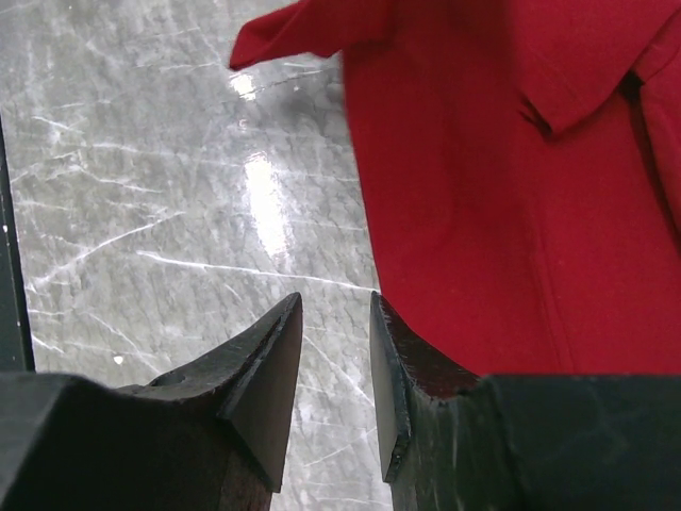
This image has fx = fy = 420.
How far is the red cloth at 524,210 in front of your fingers, counting only the gripper's forward direction? Roughly is fine. Answer: 117 millimeters.
What side-to-side motion aligns the claw with the red cloth at 524,210? Roughly is fine. Answer: 119 millimeters right.
